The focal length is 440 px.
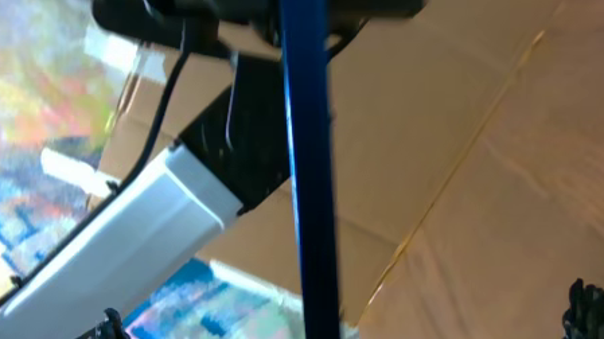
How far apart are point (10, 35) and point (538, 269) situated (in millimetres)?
947

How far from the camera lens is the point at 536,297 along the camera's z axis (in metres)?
0.449

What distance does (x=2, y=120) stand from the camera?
88.0 centimetres

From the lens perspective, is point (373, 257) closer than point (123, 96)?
No

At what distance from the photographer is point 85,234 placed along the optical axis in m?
0.248

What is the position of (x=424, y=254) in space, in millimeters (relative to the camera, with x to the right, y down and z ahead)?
(220, 154, 766)

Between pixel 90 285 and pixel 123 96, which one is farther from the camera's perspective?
pixel 123 96

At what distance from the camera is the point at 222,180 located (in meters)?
0.236

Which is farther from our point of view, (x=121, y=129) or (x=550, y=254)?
(x=121, y=129)

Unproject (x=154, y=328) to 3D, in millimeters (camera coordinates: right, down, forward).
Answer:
(-322, 349, 965)

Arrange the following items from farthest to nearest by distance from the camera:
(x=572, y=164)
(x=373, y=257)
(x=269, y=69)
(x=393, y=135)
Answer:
(x=373, y=257) → (x=393, y=135) → (x=572, y=164) → (x=269, y=69)

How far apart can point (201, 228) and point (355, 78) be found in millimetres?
589

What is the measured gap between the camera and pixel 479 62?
0.746m

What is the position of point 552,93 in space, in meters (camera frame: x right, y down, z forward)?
(0.362, -0.110, 0.607)

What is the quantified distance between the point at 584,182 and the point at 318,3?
1.641 feet

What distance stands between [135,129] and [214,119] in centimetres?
65.3

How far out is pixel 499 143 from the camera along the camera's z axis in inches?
27.14

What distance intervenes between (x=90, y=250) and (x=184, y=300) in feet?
2.473

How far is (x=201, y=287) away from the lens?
0.941 meters

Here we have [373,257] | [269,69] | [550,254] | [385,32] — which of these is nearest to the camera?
[269,69]

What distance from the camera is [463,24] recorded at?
0.731 meters

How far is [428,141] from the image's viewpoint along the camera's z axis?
80.2 cm

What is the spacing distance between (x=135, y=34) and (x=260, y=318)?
822 millimetres
